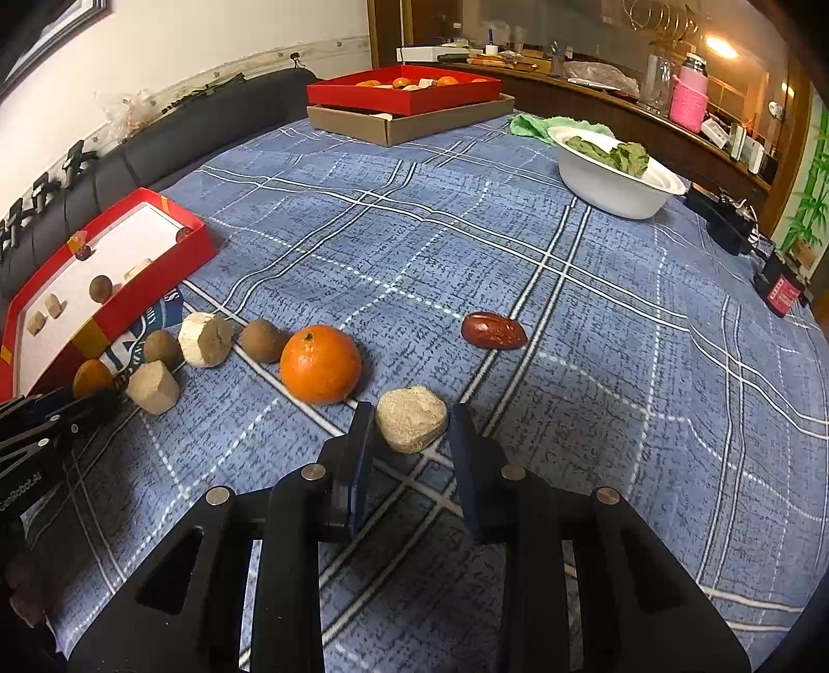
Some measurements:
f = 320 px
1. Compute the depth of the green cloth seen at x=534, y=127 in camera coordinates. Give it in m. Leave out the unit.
0.370
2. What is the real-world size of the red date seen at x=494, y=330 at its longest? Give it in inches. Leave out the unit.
1.2
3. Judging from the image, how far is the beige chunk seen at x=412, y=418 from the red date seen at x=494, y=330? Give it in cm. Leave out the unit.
5.9
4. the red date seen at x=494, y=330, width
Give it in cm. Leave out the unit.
1.7
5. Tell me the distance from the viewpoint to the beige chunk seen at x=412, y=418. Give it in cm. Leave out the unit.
11.5
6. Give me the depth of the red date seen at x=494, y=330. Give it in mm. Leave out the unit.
146
